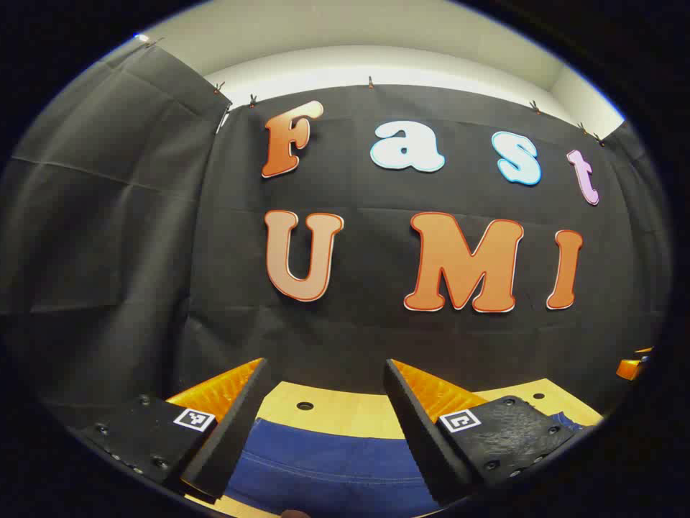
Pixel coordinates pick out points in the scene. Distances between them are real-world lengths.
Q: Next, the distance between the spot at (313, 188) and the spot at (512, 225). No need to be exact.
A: ~65 centimetres
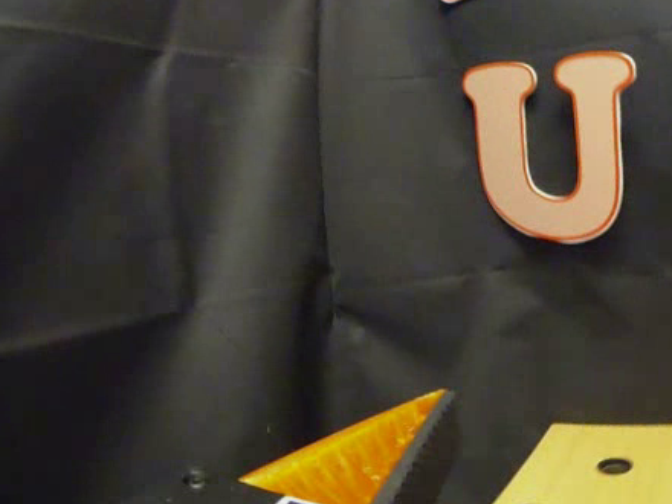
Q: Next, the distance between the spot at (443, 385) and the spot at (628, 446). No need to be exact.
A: ~36 centimetres
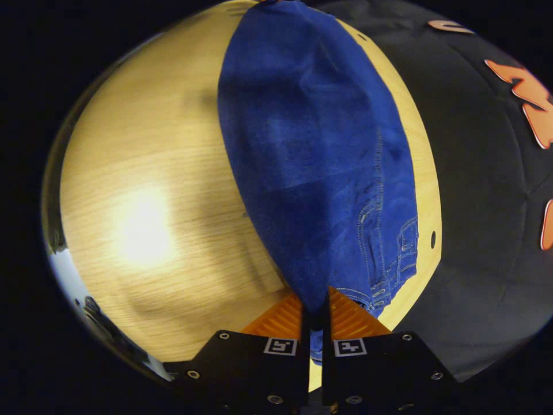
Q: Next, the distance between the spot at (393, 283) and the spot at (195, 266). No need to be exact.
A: ~24 centimetres
